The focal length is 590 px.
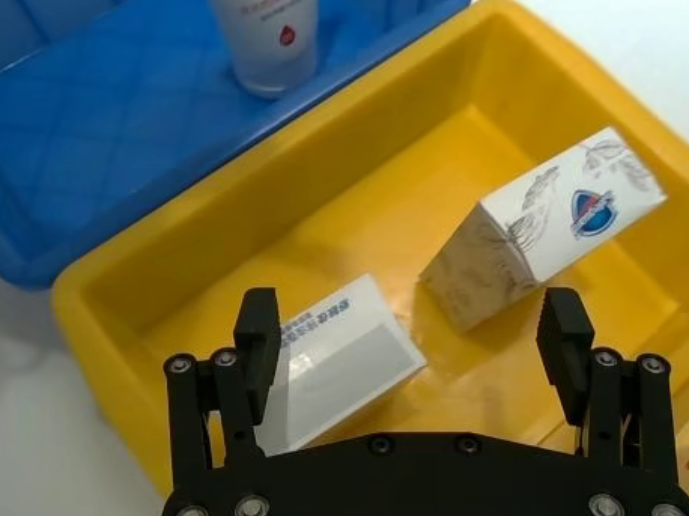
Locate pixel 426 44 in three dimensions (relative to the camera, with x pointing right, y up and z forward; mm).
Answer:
(40, 103, 289)

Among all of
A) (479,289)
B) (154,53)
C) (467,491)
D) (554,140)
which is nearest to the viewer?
(467,491)

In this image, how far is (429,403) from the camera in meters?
0.286

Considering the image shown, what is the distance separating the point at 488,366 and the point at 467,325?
25 millimetres

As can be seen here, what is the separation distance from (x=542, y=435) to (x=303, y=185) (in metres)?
0.168

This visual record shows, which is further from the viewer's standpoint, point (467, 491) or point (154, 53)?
point (154, 53)

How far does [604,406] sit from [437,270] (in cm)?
14.5

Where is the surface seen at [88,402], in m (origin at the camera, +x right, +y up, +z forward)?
(-0.118, -0.067, 0.274)

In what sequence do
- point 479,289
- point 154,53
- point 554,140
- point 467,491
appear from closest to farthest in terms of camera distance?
point 467,491 → point 479,289 → point 554,140 → point 154,53

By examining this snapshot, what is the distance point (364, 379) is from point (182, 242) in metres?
0.129

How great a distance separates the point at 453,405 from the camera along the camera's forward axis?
11.25 inches

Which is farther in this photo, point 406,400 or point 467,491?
point 406,400

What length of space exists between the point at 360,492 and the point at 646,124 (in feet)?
0.763

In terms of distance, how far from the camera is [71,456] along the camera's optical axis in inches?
10.43

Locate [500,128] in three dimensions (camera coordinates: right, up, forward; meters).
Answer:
(0.087, 0.072, 0.331)

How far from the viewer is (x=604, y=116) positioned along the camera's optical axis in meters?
0.271

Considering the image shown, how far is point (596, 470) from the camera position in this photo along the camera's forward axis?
0.114 meters

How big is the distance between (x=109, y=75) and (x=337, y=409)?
0.279 meters

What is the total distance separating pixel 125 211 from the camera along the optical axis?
0.259 meters

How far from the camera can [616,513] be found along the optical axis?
0.105 metres

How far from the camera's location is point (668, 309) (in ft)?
0.962

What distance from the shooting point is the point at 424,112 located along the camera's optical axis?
1.045 feet

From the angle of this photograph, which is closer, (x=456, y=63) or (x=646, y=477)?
(x=646, y=477)
